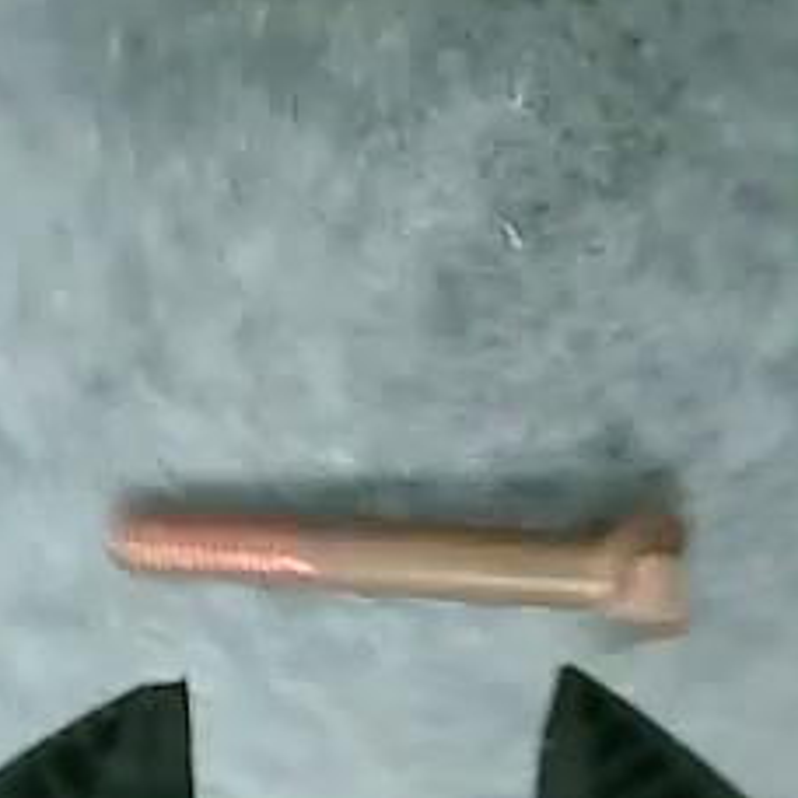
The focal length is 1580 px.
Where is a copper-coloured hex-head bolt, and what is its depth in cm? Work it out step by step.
Location: (628, 572)
Endpoints: (127, 570), (683, 574)
Size in the image = sqrt((683 - 127)^2 + (574 - 570)^2) = 556 px
Real size: about 7.5 cm
Depth = focal length * real size / size in the image = 1580 * 7.5 / 556 = 21.3 cm
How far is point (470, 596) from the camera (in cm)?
21.0
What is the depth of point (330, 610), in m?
0.216
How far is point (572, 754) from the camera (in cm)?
12.0
